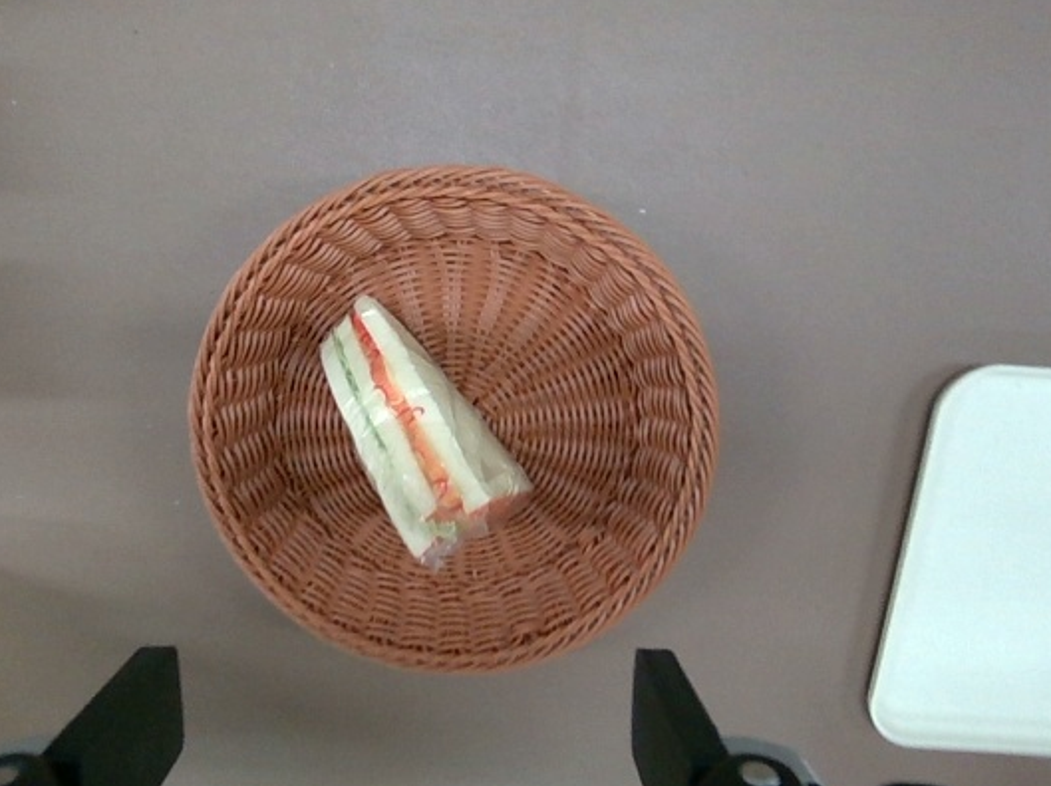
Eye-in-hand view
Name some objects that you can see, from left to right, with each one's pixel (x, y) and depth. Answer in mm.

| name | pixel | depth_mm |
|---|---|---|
| wrapped sandwich | [434, 463] | 371 |
| brown wicker basket | [573, 338] | 453 |

